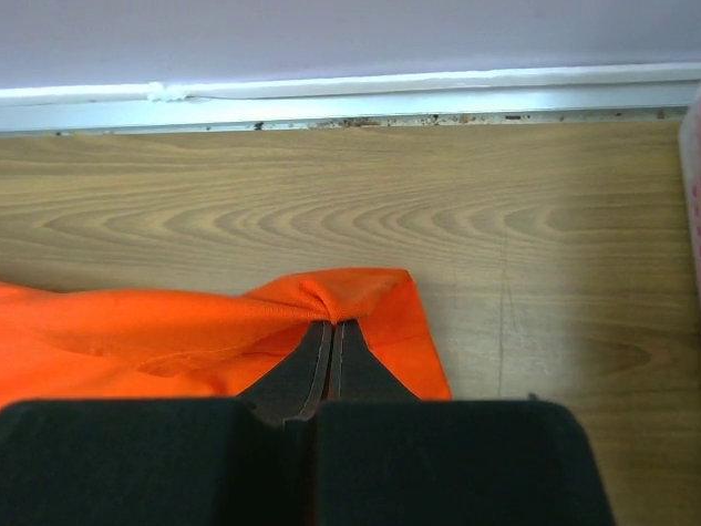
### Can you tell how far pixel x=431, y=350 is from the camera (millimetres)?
It's about 239 mm away.

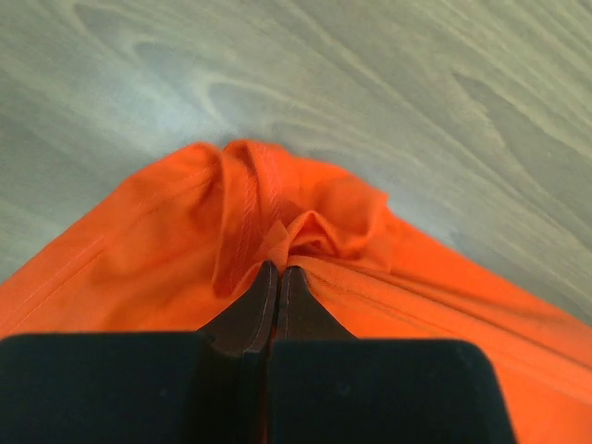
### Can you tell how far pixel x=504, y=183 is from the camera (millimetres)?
It's about 210 mm away.

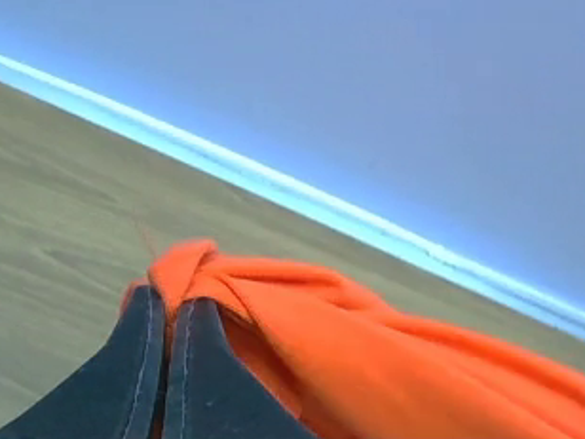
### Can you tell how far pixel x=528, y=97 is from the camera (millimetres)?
It's about 616 mm away.

